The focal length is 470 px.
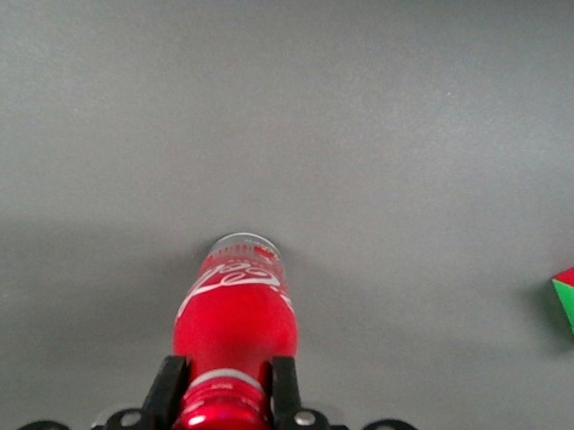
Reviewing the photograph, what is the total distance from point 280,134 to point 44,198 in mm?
155

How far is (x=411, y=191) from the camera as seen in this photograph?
310 mm

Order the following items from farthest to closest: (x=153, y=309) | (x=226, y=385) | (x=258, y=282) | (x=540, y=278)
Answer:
(x=540, y=278), (x=153, y=309), (x=258, y=282), (x=226, y=385)

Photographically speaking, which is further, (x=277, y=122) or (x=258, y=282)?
(x=277, y=122)

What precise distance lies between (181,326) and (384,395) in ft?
0.665

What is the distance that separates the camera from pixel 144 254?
297mm

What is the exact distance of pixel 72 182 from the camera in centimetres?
28.6

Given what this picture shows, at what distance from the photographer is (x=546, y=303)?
329 mm

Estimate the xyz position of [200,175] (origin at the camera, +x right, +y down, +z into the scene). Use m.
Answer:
(-0.055, -0.025, 0.294)

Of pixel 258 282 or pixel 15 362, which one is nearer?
pixel 258 282

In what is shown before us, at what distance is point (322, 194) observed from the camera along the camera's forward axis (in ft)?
0.998

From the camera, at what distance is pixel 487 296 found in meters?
0.324

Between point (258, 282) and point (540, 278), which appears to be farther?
point (540, 278)

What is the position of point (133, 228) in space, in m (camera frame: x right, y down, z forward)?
(-0.099, 0.009, 0.294)

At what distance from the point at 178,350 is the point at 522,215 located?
25.3 centimetres

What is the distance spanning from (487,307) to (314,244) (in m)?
0.127

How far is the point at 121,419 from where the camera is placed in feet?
0.352

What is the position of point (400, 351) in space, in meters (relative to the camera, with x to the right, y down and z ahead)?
(0.077, 0.093, 0.323)

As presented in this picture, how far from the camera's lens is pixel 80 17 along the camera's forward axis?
0.904 ft

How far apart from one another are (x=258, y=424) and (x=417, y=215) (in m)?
0.220

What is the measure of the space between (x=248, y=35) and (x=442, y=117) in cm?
13.2

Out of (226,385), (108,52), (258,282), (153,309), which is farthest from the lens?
(153,309)

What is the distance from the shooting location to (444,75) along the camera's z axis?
0.303 m
